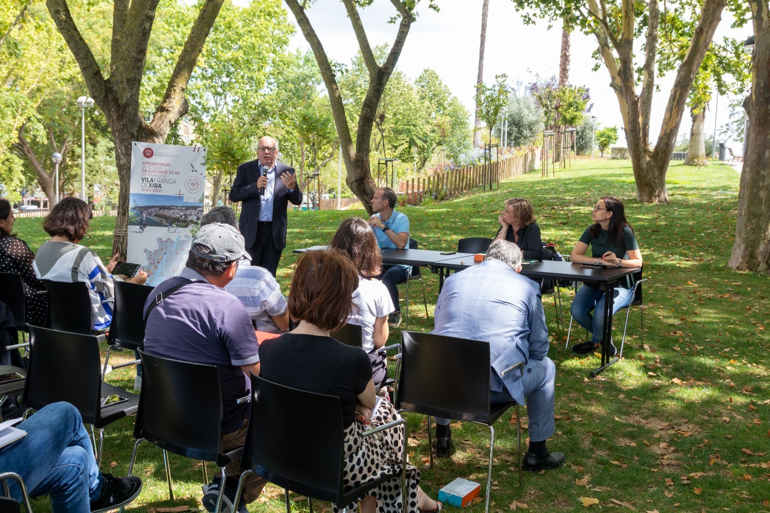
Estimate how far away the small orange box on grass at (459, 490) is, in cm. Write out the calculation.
Opposite edges: (438, 491), (480, 491)
True size: about 22.7 cm
Size in pixels = 480 - 438 = 42 px
Focal length: about 630 px
Distance from the camera = focal length * true size / size in pixels = 630 * 22.7 / 42 = 340.5 cm
